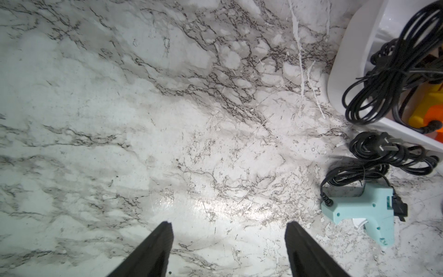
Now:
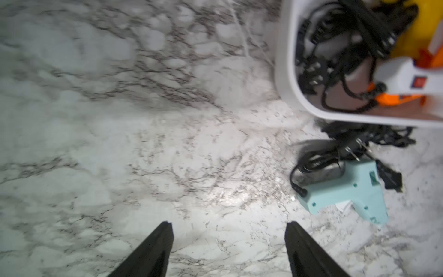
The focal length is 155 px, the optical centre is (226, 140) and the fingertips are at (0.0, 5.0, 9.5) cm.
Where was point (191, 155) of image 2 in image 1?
[233, 165]
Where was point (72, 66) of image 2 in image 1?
[154, 60]
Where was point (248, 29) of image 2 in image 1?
[308, 74]
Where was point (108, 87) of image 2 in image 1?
[180, 87]
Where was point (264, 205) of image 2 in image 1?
[282, 225]
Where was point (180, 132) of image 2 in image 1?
[229, 142]
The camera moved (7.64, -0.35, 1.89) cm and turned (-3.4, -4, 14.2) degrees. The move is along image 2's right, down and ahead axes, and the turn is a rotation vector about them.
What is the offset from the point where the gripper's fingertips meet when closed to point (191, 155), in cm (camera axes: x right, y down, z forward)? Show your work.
Match in image 1: (233, 165)
Lens distortion: small
With the camera's turn undone = (233, 165) rotated by (3.4, 4, -14.2) degrees = (248, 152)
Parallax in x = 248 − 191 = 57 px
Pixels from centre = 248 − 226 = 22 px
Depth = (focal length × move right − pixels from centre × move ahead) / parallax = (155 × 7.64 − 22 × 1.89) / 57 = (1184.2 − 41.58) / 57 = 1142.62 / 57 = 20.0 cm
Right of the camera = (x − centre x) × depth / focal length = (191 − 226) × 20.0 / 155 = -4.5 cm
Down from the camera = (y − centre y) × depth / focal length = (155 − 140) × 20.0 / 155 = 1.9 cm
From the fingertips = (right, down, depth) − fingertips = (-4.5, 1.9, 20.0) − (0.0, 5.0, 9.5) = (-4.5, -3.1, 10.5) cm
Between the fingers? no
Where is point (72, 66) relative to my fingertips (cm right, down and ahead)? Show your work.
Match in image 1: (154, 60)
Lens distortion: small
With the camera's turn undone = (154, 60) rotated by (3.4, 4, -14.2) degrees = (147, 70)
Parallax in x = 147 − 72 = 75 px
Pixels from centre = 147 − 226 = -79 px
Depth = (focal length × move right − pixels from centre × move ahead) / parallax = (155 × 7.64 − (-79) × 1.89) / 75 = (1184.2 − (-149.31)) / 75 = 1333.51 / 75 = 17.8 cm
Right of the camera ≈ -17.7 cm
Down from the camera ≈ -8.0 cm
From the fingertips = (right, down, depth) − fingertips = (-17.7, -8.0, 17.8) − (0.0, 5.0, 9.5) = (-17.7, -13.0, 8.3) cm
Between the fingers? no
